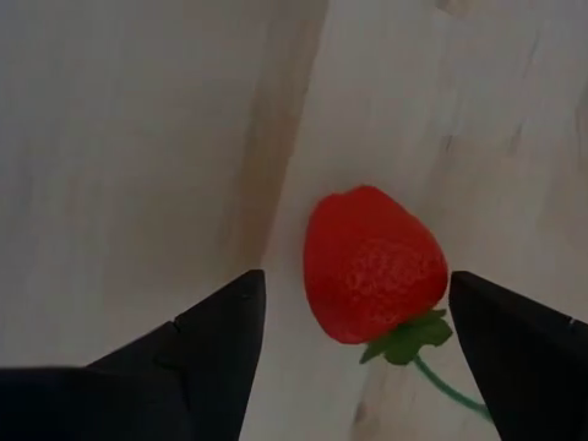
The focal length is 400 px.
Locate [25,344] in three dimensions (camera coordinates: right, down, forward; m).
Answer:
(-0.078, 0.036, 0.120)

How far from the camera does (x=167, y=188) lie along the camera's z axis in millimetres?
118

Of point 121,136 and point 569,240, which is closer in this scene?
point 121,136

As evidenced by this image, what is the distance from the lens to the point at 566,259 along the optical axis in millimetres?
147

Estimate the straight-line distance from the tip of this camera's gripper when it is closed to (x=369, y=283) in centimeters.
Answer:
1.0

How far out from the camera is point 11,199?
4.40 inches

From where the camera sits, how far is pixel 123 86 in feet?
0.36

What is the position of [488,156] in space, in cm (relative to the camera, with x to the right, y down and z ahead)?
(6.7, -2.2, 13.2)

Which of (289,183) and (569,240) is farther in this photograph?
(569,240)

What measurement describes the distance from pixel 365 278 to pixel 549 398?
0.05 m

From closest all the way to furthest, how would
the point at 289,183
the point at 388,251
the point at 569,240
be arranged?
the point at 388,251, the point at 289,183, the point at 569,240

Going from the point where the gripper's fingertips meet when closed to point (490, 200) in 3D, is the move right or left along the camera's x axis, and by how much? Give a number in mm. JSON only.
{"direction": "right", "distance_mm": 52}

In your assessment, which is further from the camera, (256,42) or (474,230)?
(474,230)

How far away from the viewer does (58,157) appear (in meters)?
0.11

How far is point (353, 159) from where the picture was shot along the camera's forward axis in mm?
125

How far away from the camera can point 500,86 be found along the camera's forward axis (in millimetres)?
128

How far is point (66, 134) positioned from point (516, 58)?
140 mm

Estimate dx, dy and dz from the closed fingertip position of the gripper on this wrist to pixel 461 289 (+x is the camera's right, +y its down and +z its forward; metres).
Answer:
(0.024, -0.003, -0.011)

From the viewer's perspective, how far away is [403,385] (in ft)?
0.48

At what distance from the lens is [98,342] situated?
123mm

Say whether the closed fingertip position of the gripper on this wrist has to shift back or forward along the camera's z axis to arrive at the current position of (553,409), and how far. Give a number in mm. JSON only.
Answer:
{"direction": "back", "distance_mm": 45}

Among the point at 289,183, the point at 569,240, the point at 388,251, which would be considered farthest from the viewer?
the point at 569,240

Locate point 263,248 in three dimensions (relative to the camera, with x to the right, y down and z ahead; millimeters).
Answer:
(-9, 9, 126)

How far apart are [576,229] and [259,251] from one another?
0.399 ft

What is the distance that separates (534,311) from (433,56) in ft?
0.28
